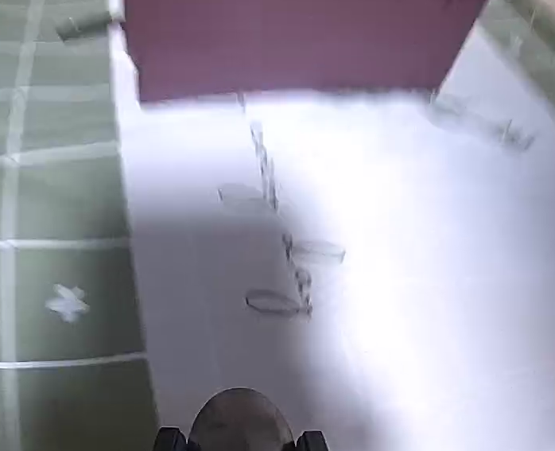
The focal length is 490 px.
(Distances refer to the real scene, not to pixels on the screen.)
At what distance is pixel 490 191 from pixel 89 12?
10.27 inches

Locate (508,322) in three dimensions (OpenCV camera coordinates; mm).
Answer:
(105, 40, 202)

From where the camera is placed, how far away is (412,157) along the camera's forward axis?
0.816 ft

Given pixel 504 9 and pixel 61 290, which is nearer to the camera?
pixel 61 290

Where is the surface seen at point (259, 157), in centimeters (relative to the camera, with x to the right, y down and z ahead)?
(-0.8, -3.2, 22.5)

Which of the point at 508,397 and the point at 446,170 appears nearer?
the point at 508,397

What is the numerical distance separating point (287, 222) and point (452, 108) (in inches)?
5.84

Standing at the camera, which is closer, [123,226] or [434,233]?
[123,226]

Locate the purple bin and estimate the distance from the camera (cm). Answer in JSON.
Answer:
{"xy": [300, 7], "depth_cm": 21.0}

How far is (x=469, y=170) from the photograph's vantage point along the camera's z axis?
25.4 cm

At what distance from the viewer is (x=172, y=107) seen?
0.234 meters

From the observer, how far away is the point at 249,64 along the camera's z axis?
0.230 meters

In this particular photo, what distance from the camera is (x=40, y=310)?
0.157 m

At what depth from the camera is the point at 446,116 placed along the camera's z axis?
27.8 cm

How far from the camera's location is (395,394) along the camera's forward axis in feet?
0.559

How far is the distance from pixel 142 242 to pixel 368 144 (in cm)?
12.5

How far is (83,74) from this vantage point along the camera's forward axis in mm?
239

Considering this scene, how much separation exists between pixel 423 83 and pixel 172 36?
15.2 centimetres
